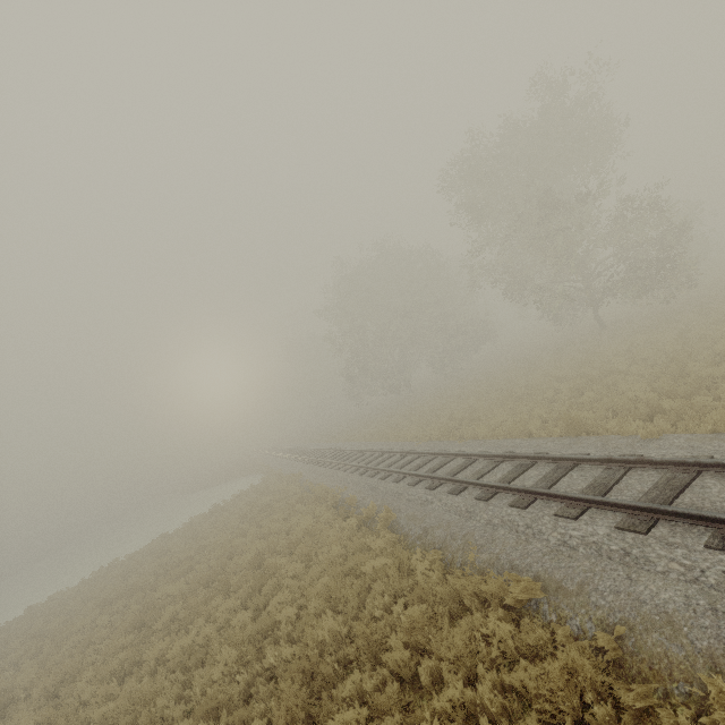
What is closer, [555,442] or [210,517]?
[555,442]

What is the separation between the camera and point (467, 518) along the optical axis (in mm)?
8969

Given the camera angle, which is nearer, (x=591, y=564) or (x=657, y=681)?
(x=657, y=681)

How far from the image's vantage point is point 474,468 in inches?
451

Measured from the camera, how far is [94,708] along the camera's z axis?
863cm

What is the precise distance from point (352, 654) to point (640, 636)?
4398 millimetres

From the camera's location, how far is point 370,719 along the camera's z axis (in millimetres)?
5535

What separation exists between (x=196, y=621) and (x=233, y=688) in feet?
14.1

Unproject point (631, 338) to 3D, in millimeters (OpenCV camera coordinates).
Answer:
(14044, -1271, 18922)

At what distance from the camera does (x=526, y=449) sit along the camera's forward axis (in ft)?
36.7

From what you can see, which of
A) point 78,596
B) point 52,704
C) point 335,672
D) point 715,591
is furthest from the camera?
point 78,596

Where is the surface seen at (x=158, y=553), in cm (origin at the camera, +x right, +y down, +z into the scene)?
(-1197, 1117, 2122)

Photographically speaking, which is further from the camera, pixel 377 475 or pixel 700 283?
pixel 700 283

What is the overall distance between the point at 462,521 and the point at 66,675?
41.5 ft

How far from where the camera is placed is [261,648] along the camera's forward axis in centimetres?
848

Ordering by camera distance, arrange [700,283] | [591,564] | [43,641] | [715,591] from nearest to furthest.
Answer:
[715,591] < [591,564] < [43,641] < [700,283]

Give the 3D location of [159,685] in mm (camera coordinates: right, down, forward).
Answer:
(-4444, 7068, 7922)

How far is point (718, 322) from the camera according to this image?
52.5 feet

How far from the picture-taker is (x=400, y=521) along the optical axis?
10.7 meters

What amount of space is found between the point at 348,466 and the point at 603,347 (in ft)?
52.9

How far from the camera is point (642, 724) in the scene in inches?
158
